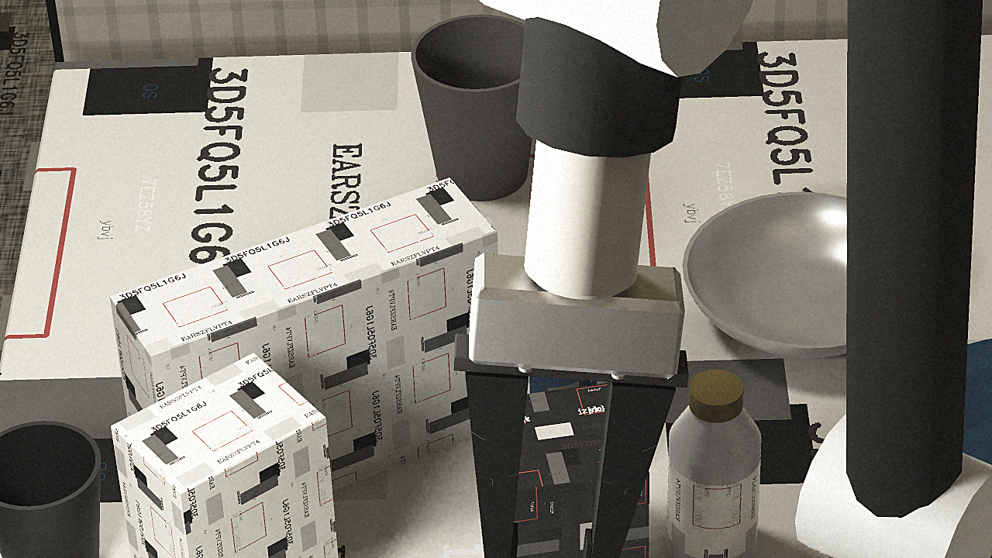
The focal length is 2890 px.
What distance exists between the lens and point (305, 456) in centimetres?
154.9

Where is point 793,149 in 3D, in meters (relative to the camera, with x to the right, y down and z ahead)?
(0.202, -0.088, 1.969)

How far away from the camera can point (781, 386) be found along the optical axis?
5.857 ft

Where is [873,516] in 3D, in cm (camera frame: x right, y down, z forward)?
(18.4, 11.5, 140.6)

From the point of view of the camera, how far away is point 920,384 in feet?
4.379

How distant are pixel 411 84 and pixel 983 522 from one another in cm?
73.4

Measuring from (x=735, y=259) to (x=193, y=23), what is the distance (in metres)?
0.515

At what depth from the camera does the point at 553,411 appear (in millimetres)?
1478

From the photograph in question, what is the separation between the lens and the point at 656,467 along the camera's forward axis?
68.20 inches

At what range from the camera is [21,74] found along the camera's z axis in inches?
134.68

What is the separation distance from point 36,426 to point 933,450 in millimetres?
547

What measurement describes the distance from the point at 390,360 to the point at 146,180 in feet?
1.144

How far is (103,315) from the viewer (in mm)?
1855

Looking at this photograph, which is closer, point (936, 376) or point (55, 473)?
point (936, 376)

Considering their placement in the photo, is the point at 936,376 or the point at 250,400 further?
the point at 250,400

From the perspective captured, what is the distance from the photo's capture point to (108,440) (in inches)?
69.46

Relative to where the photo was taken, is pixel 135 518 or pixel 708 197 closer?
pixel 135 518
